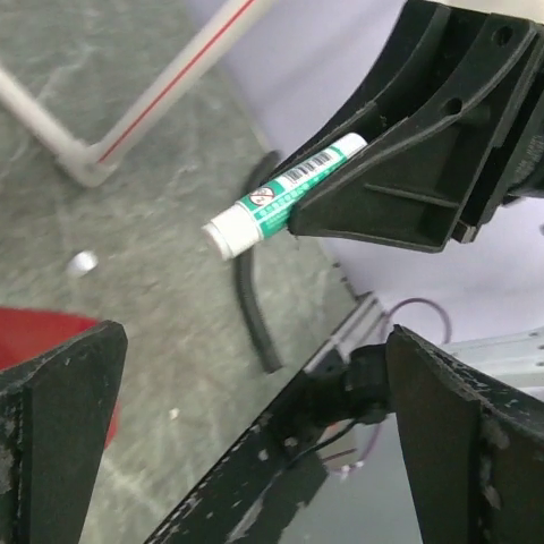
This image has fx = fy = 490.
The fingertips would draw even with the green-and-white glue stick at (254, 218) after a forward move of 5.5 cm.
